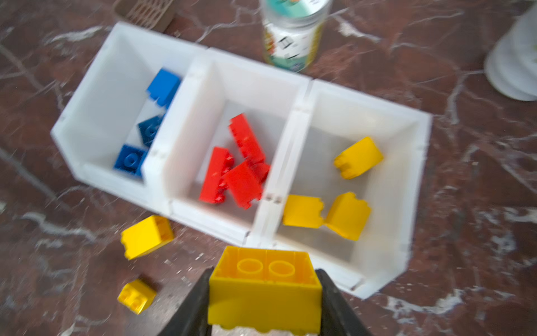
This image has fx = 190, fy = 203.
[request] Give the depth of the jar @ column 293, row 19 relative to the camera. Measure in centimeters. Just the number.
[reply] 21
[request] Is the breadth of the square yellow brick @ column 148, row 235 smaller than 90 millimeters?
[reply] yes
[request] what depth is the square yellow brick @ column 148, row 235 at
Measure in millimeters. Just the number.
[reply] 219
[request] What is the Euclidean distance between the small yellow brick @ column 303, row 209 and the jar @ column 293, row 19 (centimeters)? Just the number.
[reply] 20
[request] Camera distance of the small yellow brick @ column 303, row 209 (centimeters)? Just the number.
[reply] 21
